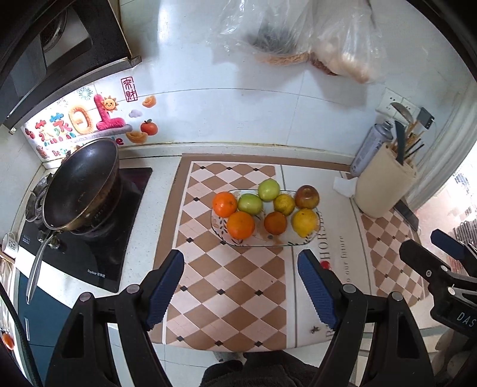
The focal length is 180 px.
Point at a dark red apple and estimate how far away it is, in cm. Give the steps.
Pixel: (307, 196)
Edge pixels: (306, 208), (307, 184)
Apparent span = √((307 - 306)² + (208 - 184)²) = 24 px
True span ≈ 5.8 cm
Distance from the camera = focal length × true span / apparent span = 180 × 5.8 / 24 = 43.5 cm
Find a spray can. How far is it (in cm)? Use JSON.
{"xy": [371, 146], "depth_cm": 44.8}
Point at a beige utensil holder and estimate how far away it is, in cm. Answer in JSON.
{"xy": [385, 182], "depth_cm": 38.0}
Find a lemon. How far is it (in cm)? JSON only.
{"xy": [305, 222], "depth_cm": 39.7}
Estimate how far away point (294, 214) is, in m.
0.461
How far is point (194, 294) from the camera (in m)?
0.354
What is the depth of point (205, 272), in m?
0.385
